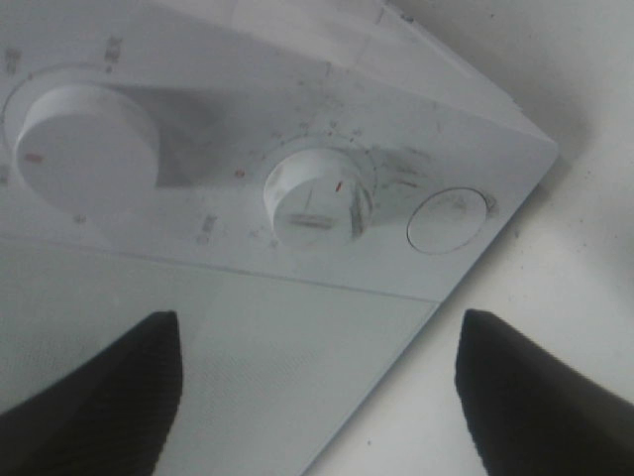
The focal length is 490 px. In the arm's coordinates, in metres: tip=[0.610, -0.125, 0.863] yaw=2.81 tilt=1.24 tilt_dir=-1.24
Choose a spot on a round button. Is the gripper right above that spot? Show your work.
Round button: at (86, 144)
Spot straight below the gripper: (622, 389)
Offset right in the image ≈ -0.020 m
Offset up in the image ≈ 0.052 m
Image right, in the arm's axes = (cos(yaw), sin(yaw)) = (cos(2.81), sin(2.81)) = (-0.946, 0.326)
Image up, in the arm's axes = (-sin(yaw), cos(yaw)) = (-0.326, -0.946)
Move = offset right × image right + offset up × image up = -0.020 × (-0.946, 0.326) + 0.052 × (-0.326, -0.946) = (0.002, -0.056) m
Goal = tip + move = (0.610, -0.125) + (0.002, -0.056) = (0.612, -0.181) m
Distance to move = √(0.002² + (-0.056)²) = 0.056 m
Lined up (within 0.02 m)? 0.056 ≥ 0.02, so no
